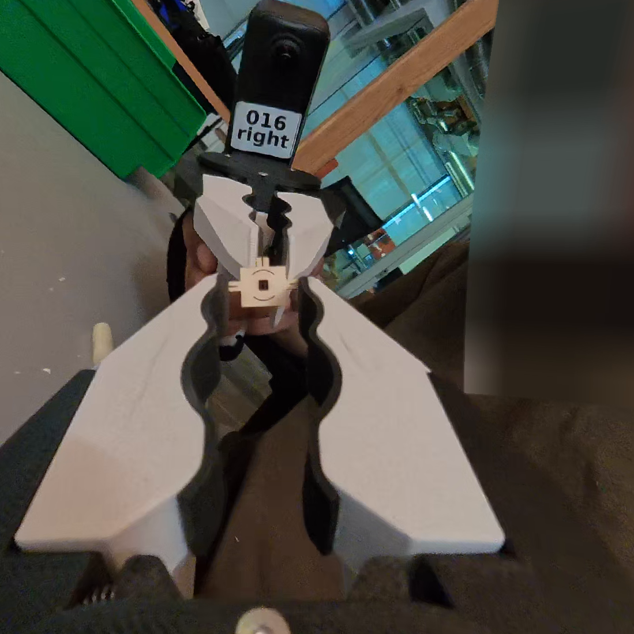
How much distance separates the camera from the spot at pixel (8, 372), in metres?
The depth is 0.169 m.
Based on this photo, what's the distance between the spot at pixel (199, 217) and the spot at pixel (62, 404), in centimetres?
Roughly 13.0 cm.
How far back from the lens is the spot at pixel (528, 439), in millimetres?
251 mm or so.
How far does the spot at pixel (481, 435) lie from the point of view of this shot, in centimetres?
8.3 cm or so.
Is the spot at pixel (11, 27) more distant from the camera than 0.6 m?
nope
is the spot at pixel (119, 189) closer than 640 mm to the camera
yep
